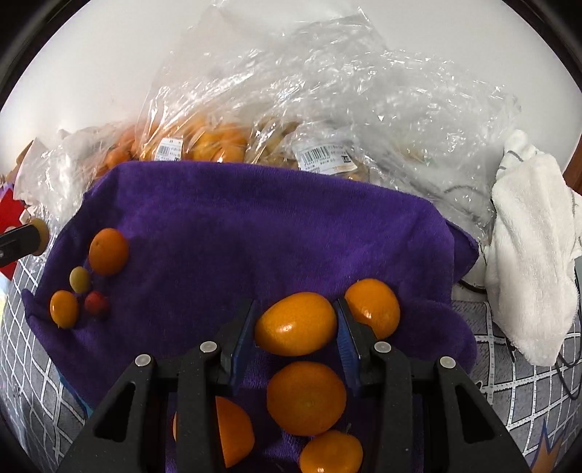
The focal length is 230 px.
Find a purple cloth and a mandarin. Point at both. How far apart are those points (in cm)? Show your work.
Purple cloth: at (255, 226), depth ≈ 17.3 cm
Mandarin: at (295, 324), depth ≈ 9.9 cm
Offset across the image ≈ 6.1 cm
Depth offset = 17.3 - 9.9 = 7.4 cm
Straight-line distance = √(offset across the image² + depth offset²) = √(6.1² + 7.4²) = 9.6 cm
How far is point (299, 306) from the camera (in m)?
0.104
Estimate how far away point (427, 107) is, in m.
0.163
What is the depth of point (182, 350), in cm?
12.0
